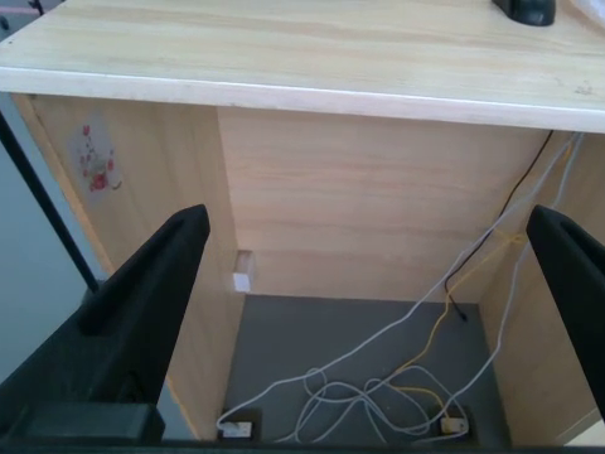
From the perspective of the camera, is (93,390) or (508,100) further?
(508,100)

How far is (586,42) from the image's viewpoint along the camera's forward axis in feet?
1.224

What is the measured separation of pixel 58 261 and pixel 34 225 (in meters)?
0.193

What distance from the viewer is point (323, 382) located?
3.634 feet

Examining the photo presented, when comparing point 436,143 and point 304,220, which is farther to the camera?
point 304,220

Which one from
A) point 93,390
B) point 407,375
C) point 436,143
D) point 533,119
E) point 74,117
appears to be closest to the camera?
point 93,390

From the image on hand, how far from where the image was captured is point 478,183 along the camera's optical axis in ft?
3.078

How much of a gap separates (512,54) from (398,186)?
24.75 inches

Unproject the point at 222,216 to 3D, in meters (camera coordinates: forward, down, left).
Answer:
(0.959, -0.023, 0.180)

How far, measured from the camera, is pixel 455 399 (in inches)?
42.35

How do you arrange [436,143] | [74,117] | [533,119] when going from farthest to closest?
1. [436,143]
2. [74,117]
3. [533,119]

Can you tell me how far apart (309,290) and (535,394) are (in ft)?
2.169

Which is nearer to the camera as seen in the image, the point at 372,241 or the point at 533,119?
the point at 533,119

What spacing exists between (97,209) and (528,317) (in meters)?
0.942

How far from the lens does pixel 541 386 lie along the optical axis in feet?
2.927

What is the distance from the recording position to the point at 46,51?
31.3cm

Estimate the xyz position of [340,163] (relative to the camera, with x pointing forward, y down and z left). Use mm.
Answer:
(930, -141, -86)

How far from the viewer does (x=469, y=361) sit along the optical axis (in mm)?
1136

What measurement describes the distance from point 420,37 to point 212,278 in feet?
2.220

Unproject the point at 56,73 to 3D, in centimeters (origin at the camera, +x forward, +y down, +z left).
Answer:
(28.8, -10.0, 16.1)

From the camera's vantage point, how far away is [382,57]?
1.065 ft

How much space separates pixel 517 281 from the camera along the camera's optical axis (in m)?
1.014

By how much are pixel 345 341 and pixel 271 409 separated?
27.0cm
